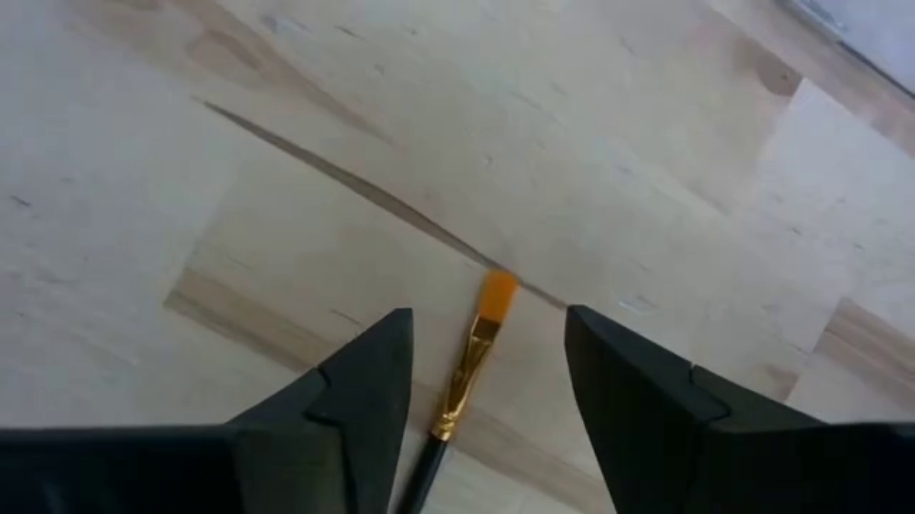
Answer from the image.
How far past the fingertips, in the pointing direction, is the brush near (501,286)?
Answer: 0.4 inches
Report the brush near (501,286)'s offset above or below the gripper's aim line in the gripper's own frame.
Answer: 0.3 inches up
